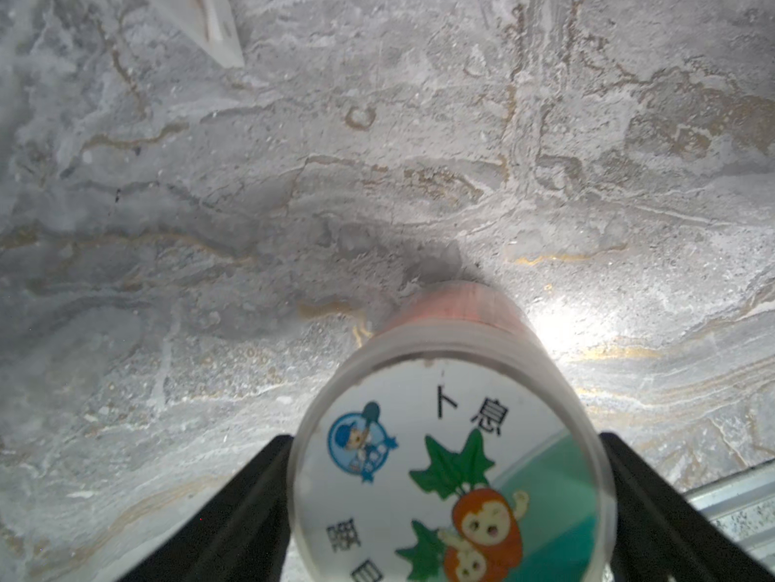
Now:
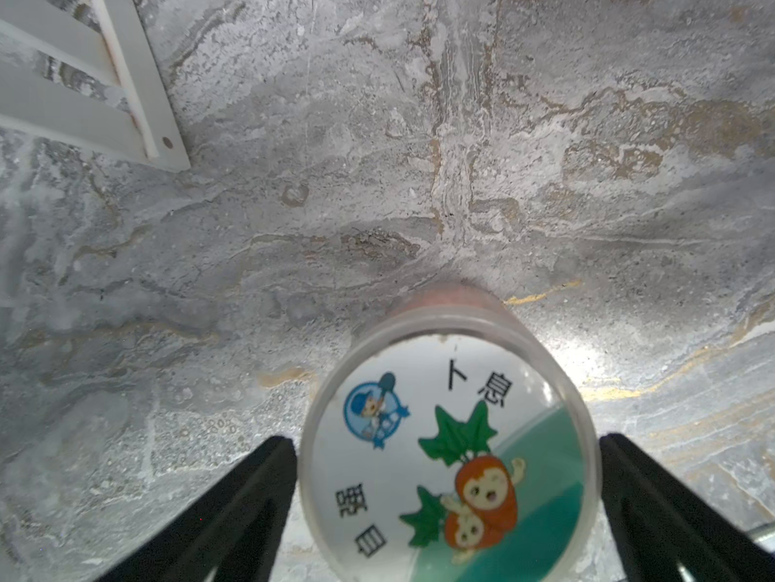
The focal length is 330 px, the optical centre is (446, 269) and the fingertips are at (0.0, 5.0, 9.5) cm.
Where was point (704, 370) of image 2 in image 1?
[713, 338]
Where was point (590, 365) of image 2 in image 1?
[622, 325]
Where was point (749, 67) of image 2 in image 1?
out of view
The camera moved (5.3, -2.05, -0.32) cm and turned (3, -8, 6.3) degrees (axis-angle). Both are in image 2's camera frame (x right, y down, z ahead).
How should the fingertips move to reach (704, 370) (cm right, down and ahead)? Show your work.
Match in image 1: (713, 338)
Lens distortion: small
Without the rotation = (713, 338) rotated by (-3, 8, -6.3) degrees = (812, 330)
Shift in x = 812 - 704 = 108 px
Pixels from centre = 812 - 446 = 366 px
Depth = (focal length * move right - pixels from centre * move ahead) / shift = (330 * 5.3 - 366 * (-0.32)) / 108 = (1749 - (-117.12)) / 108 = 1866.12 / 108 = 17.3 cm
Right of the camera ~ 13.6 cm
Down from the camera ~ 5.0 cm
Offset = (right, down, depth) - fingertips = (13.6, 5.0, 17.3) - (0.0, 5.0, 9.5) = (13.6, 0.0, 7.8) cm
Is that point where the fingertips would close? no
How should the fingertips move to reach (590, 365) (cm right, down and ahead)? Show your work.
Match in image 1: (622, 325)
Lens distortion: small
Without the rotation = (622, 325) rotated by (-3, 8, -6.3) degrees = (695, 325)
Shift in x = 695 - 590 = 105 px
Pixels from centre = 695 - 446 = 249 px
Depth = (focal length * move right - pixels from centre * move ahead) / shift = (330 * 5.3 - 249 * (-0.32)) / 105 = (1749 - (-79.68)) / 105 = 1828.68 / 105 = 17.4 cm
Right of the camera ~ 7.7 cm
Down from the camera ~ 4.7 cm
Offset = (right, down, depth) - fingertips = (7.7, 4.7, 17.4) - (0.0, 5.0, 9.5) = (7.7, -0.3, 7.9) cm
Is that point where the fingertips would close? no
